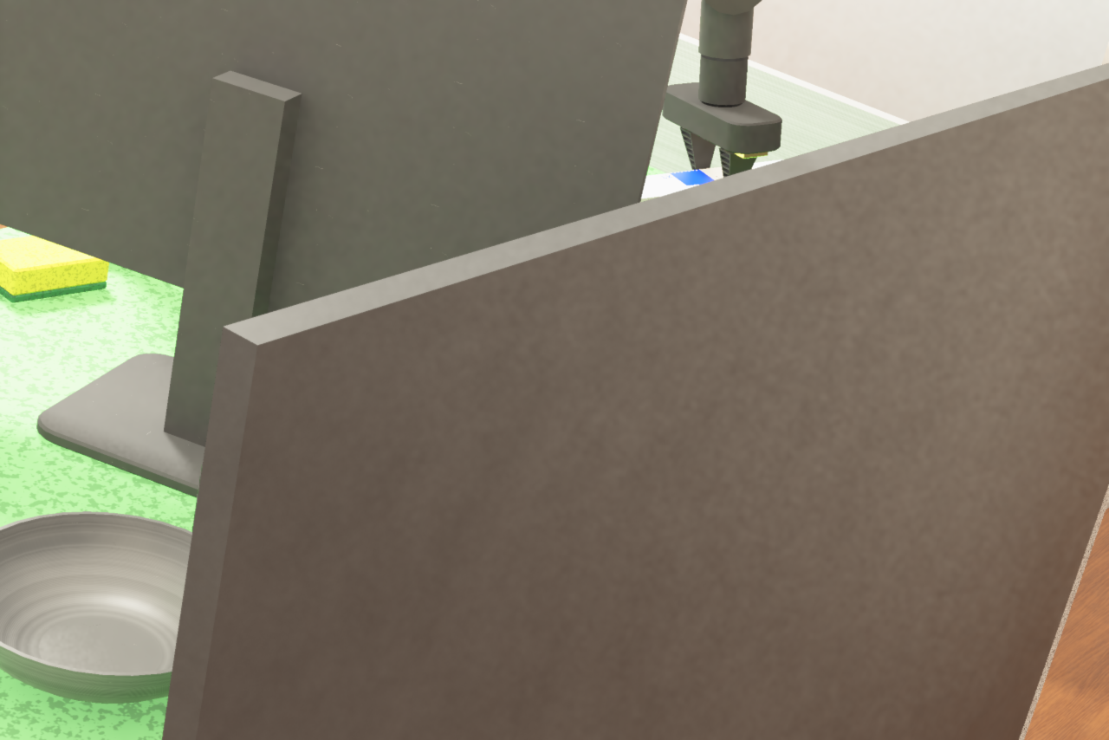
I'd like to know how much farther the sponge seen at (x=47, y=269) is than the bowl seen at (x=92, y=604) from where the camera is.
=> 1.3 feet
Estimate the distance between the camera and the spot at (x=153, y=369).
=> 5.2 feet
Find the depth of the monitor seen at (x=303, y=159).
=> 4.7 feet
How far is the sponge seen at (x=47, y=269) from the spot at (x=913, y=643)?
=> 2.6 feet
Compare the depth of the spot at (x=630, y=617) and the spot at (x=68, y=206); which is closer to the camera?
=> the spot at (x=630, y=617)
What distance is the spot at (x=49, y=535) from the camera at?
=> 4.3 feet
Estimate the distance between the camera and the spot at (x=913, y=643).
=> 5.8 feet
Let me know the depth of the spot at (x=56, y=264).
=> 5.5 feet
